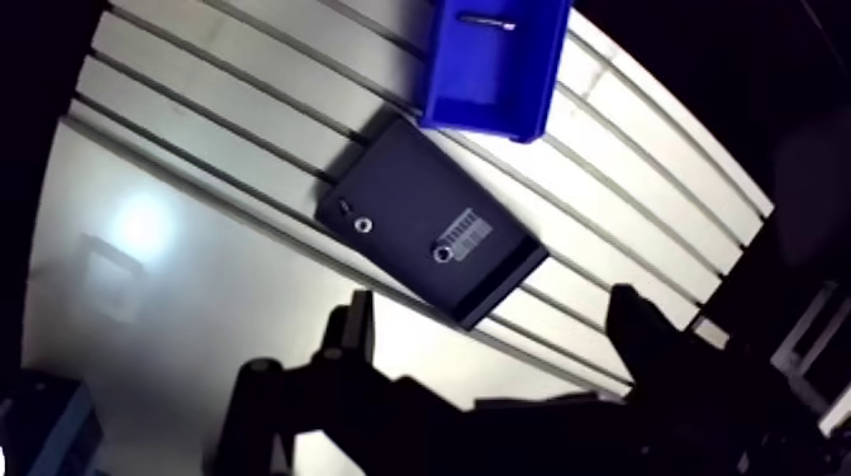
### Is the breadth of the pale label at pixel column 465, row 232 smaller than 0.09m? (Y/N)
Y

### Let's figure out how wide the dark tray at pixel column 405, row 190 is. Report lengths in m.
About 0.129m

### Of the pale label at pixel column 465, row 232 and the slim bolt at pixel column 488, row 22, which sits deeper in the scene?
The pale label

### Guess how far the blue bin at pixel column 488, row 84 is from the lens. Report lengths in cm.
About 43.8cm

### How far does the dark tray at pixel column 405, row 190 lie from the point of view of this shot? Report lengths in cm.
About 47.5cm

